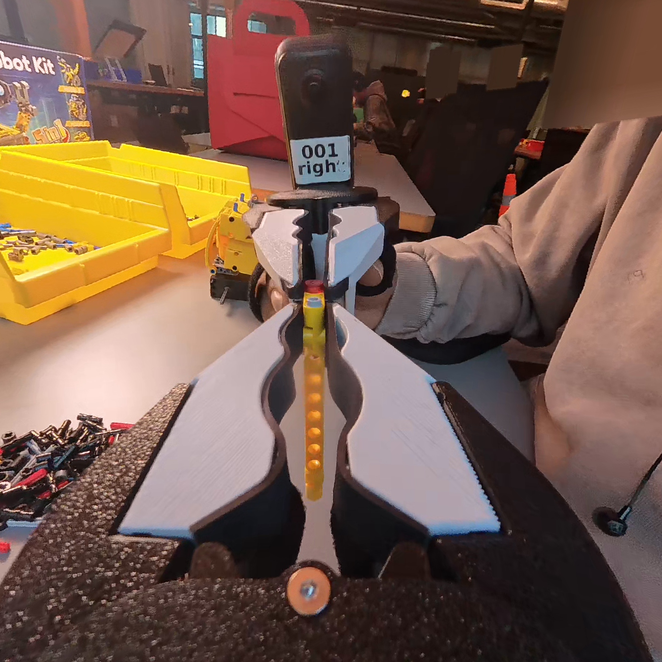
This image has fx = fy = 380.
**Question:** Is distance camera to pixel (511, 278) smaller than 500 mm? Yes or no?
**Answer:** Yes.

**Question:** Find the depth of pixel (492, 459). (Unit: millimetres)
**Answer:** 76

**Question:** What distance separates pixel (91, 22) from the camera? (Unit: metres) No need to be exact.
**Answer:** 2.78

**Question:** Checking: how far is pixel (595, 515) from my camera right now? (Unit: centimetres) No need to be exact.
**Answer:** 20

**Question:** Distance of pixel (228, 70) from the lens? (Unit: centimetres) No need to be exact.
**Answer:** 97

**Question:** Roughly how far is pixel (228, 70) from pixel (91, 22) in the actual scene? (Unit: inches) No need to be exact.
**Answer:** 110

